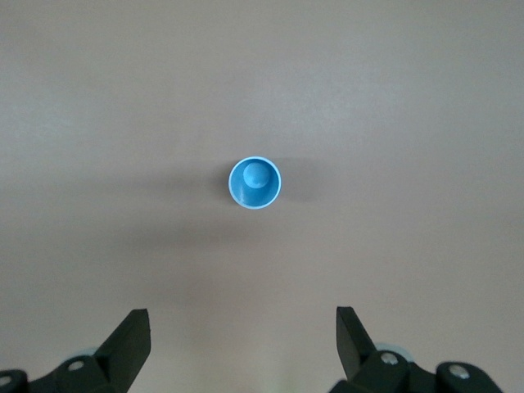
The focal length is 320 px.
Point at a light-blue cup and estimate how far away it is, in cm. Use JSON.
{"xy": [255, 182], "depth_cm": 57.4}
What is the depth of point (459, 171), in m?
0.565
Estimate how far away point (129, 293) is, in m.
0.627
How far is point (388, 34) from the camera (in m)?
0.524
